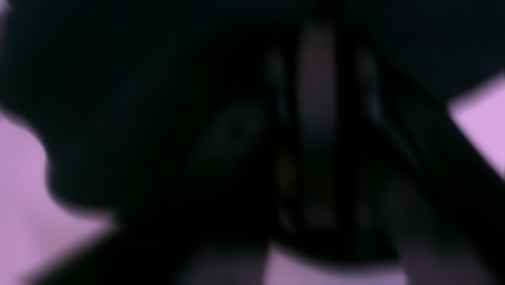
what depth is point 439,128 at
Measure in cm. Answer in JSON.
{"answer_cm": 7.5}
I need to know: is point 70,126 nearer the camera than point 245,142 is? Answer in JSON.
{"answer": false}
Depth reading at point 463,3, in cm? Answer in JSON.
{"answer_cm": 11.9}
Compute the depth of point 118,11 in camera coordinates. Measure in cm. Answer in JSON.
{"answer_cm": 17.7}
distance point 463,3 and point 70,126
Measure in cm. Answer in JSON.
{"answer_cm": 14.8}
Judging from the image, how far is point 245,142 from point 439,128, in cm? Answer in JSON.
{"answer_cm": 3.3}
